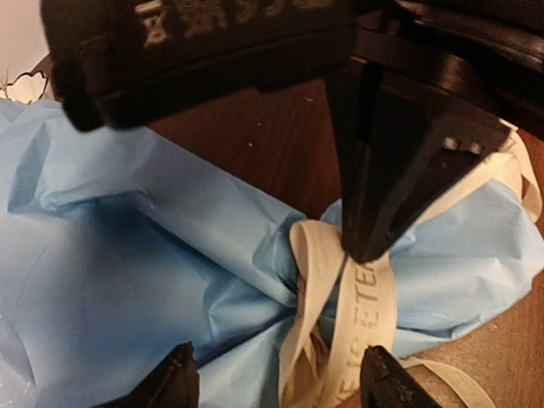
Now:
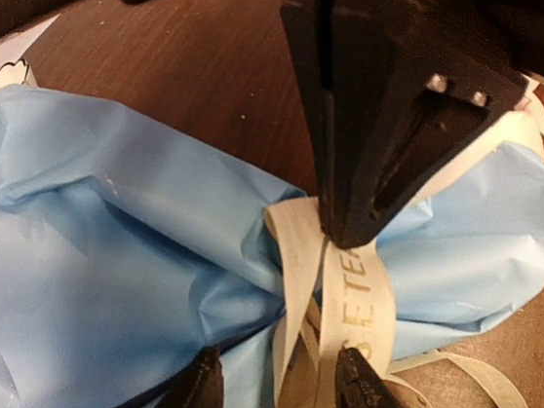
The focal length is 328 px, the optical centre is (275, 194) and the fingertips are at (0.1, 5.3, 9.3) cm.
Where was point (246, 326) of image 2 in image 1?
[249, 329]
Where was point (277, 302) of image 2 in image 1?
[279, 308]
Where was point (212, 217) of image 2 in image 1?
[229, 232]
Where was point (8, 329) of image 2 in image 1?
[37, 320]
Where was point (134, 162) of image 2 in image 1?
[165, 181]
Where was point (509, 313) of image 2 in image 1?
[477, 323]
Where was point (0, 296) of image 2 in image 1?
[37, 289]
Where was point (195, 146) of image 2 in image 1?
[213, 170]
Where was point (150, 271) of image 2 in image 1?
[171, 276]
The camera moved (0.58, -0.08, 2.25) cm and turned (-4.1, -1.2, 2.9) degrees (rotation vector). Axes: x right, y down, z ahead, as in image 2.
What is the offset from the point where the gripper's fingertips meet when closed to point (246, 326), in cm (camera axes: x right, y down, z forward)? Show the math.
In image 1: (249, 329)
Lens distortion: small
With the camera's turn undone = (249, 329) rotated by (4.1, 1.2, -2.9) degrees = (263, 303)
Parallax in y = 303 - 326 = -23 px
Pixels from centre = 303 - 194 = 109 px
Depth = (focal length * move down - pixels from centre * move ahead) / parallax = (328 * (-0.08) - 109 * 2.25) / (-23) = (-26.24 - 245.25) / (-23) = -271.49 / (-23) = 11.8 cm
Right of the camera ~ -1.1 cm
Down from the camera ~ 5.1 cm
Offset = (right, down, depth) - fingertips = (-1.1, 5.1, 11.8) - (0.1, 5.3, 9.3) = (-1.2, -0.2, 2.5) cm
Would the fingertips close on that exact spot? no
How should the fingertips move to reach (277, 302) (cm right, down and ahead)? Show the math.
In image 1: (279, 308)
Lens distortion: too large to triangulate
Estimated depth ~ 12.5 cm
Right of the camera ~ 0.1 cm
Down from the camera ~ 4.3 cm
Offset = (right, down, depth) - fingertips = (0.1, 4.3, 12.5) - (0.1, 5.3, 9.3) = (0.0, -1.0, 3.2) cm
Would the fingertips close on that exact spot? no
